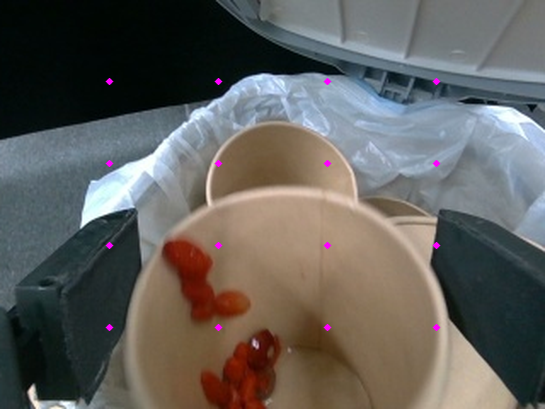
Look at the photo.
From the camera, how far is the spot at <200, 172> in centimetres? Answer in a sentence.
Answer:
The spot at <200, 172> lies at roughly 19.7 cm from the camera.
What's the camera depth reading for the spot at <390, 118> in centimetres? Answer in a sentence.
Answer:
From the viewpoint of this photo, the spot at <390, 118> is 19.6 cm away.
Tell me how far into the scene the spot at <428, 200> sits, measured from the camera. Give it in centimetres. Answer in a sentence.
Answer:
The image puts the spot at <428, 200> at a depth of 22.1 cm.
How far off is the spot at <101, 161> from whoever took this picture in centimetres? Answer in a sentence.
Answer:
Seen from the camera, the spot at <101, 161> lies at a depth of 136.6 cm.
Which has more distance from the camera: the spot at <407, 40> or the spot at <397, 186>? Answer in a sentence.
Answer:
Seen from the camera, of the spot at <397, 186> and the spot at <407, 40> the further one is the spot at <397, 186>.
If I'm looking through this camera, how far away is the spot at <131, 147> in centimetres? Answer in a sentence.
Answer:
The spot at <131, 147> has a depth from the camera of 140.8 cm.
